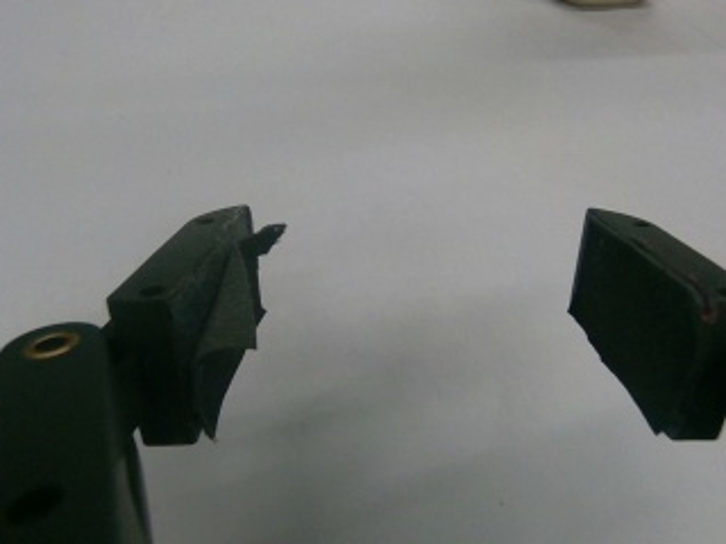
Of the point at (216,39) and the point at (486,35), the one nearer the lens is the point at (216,39).
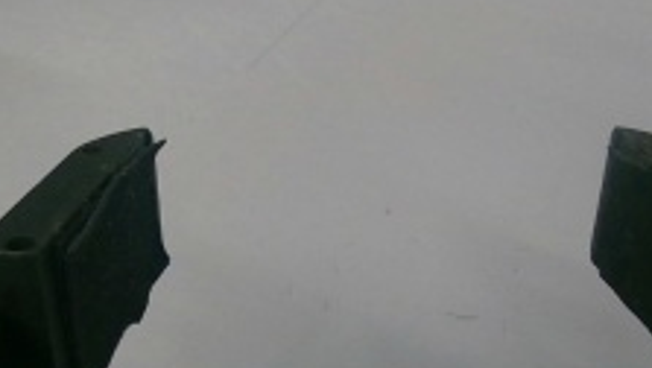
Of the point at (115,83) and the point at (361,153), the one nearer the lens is the point at (361,153).
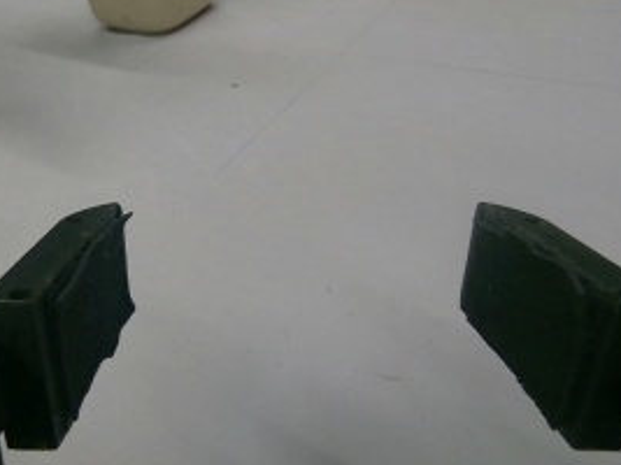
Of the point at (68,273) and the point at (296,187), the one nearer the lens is the point at (68,273).
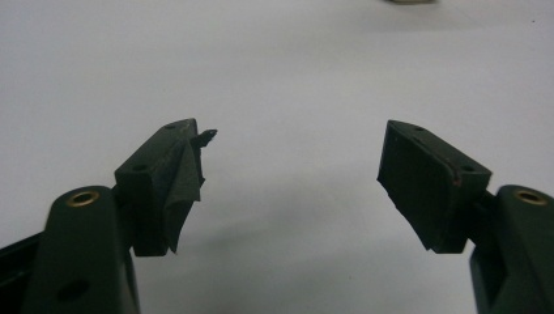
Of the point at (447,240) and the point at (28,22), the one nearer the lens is the point at (447,240).
